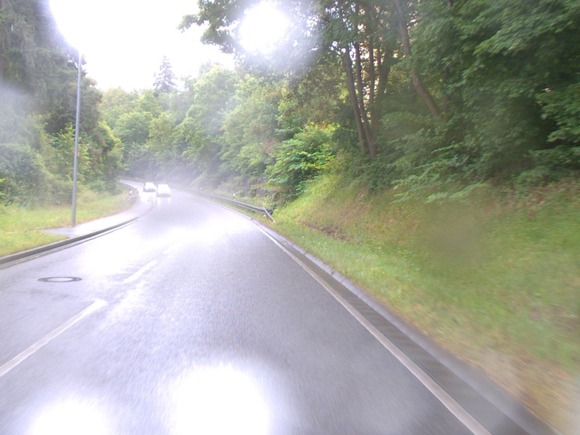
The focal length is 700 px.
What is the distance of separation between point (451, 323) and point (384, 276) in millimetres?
3738

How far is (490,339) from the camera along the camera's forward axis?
7020 millimetres

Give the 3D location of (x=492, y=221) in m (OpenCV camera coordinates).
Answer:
(4.59, 0.08, 16.16)

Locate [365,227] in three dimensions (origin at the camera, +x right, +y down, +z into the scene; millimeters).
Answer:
(2691, 359, 25409)

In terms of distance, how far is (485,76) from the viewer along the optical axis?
1697 centimetres

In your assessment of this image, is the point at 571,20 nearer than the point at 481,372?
No

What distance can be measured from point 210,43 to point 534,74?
727 inches

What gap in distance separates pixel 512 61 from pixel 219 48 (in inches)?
718

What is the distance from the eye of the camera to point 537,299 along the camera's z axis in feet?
34.1

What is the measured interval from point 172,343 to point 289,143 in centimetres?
3869

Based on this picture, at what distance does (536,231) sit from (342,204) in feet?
55.9

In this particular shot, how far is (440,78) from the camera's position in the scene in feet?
76.1

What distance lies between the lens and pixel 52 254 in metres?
16.9

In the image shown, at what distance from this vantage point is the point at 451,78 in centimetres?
1889

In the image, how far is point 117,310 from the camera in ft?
30.6

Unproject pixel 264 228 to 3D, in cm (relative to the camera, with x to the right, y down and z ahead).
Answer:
(-113, 46, 3119)

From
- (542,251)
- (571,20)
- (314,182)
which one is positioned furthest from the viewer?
(314,182)

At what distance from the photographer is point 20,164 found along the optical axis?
138 ft

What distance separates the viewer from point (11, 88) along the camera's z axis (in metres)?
48.7

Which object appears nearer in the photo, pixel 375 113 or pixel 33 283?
pixel 33 283

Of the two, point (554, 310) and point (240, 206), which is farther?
point (240, 206)

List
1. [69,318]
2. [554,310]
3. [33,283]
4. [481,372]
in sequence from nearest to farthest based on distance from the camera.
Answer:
[481,372], [69,318], [554,310], [33,283]

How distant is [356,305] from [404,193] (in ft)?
45.1
